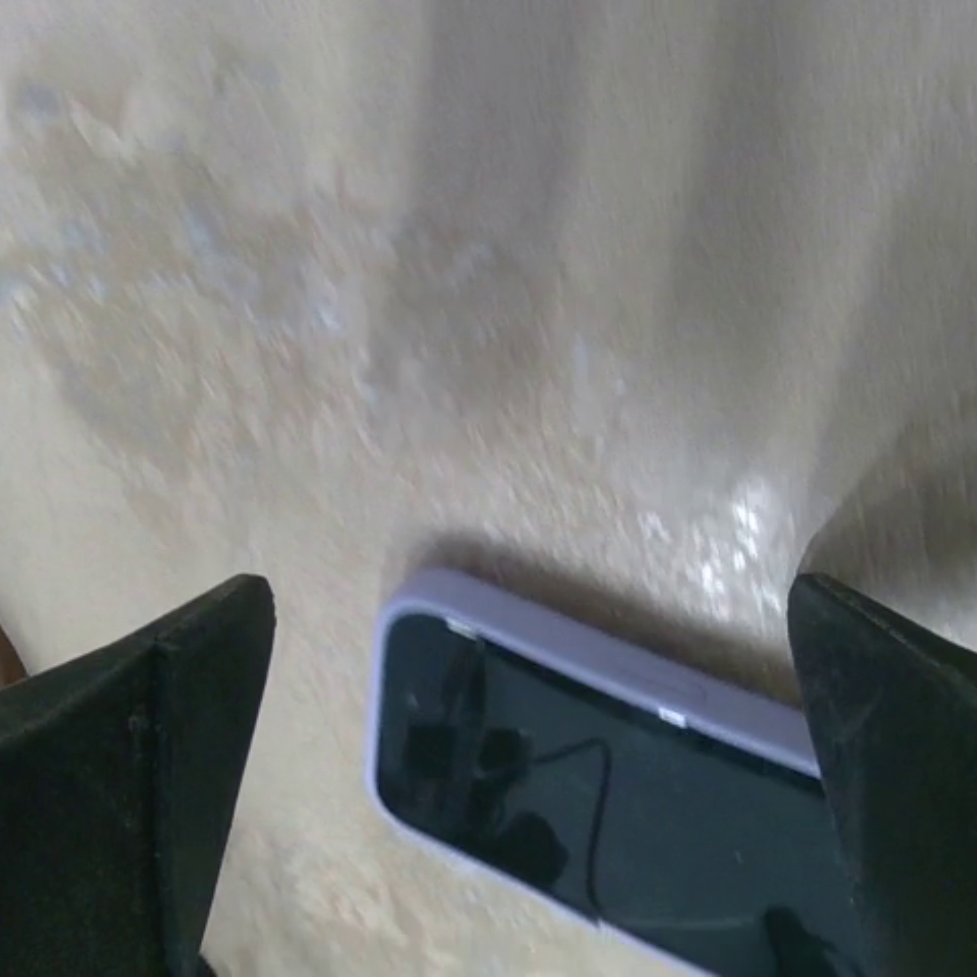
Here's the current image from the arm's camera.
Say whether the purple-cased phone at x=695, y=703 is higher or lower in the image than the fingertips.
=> Lower.
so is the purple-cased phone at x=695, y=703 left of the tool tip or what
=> No.
